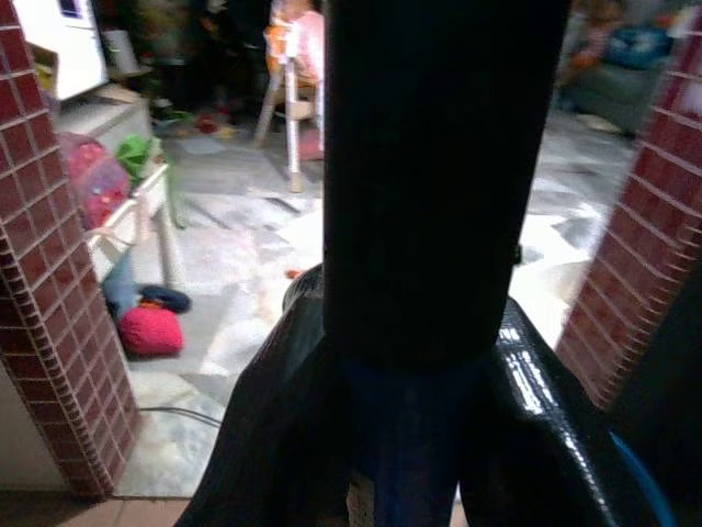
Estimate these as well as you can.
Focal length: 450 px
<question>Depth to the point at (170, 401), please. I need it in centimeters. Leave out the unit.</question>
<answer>100.2</answer>
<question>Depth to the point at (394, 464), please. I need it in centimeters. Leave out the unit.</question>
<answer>6.7</answer>
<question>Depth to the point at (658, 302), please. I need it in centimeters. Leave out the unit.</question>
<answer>62.2</answer>
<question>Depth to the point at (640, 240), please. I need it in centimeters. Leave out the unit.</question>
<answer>66.1</answer>
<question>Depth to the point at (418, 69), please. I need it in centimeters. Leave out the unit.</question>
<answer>5.6</answer>
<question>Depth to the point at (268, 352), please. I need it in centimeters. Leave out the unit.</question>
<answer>6.5</answer>
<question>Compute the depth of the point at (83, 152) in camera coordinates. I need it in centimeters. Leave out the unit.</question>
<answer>89.6</answer>
